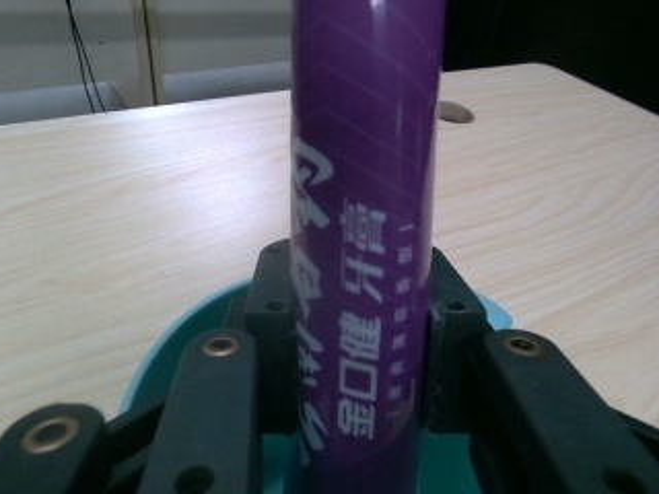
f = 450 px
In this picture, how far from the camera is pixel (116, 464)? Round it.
6 centimetres

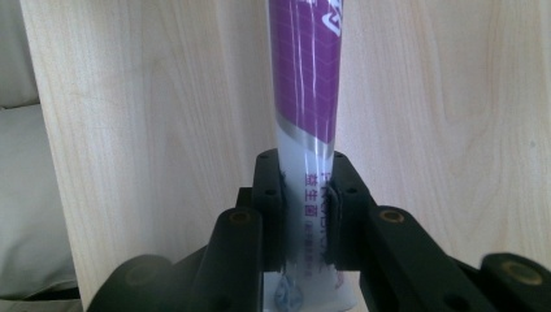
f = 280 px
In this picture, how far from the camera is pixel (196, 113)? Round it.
16 centimetres

